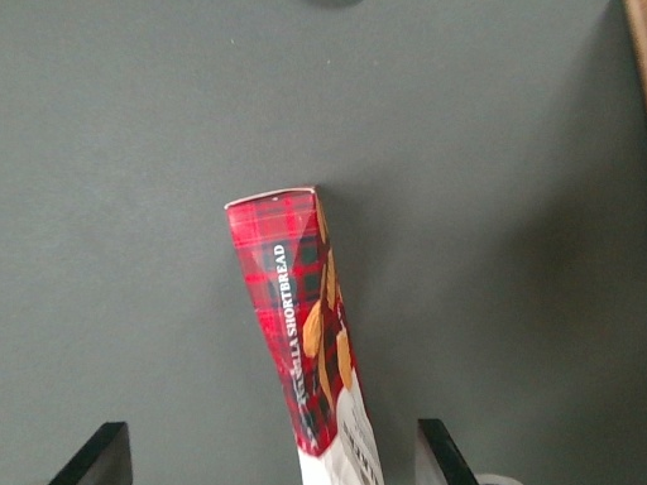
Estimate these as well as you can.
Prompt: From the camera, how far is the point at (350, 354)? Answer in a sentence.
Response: It's about 31.6 cm away.

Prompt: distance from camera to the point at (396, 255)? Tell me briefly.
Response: Around 32.2 cm.

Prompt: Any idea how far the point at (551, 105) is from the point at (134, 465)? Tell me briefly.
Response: About 36.8 cm.

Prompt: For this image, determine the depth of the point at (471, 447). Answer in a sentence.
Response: I'd say 33.7 cm.

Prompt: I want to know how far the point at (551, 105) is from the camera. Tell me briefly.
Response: Roughly 31.7 cm from the viewpoint.

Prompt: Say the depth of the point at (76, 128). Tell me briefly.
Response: 30.8 cm, roughly.

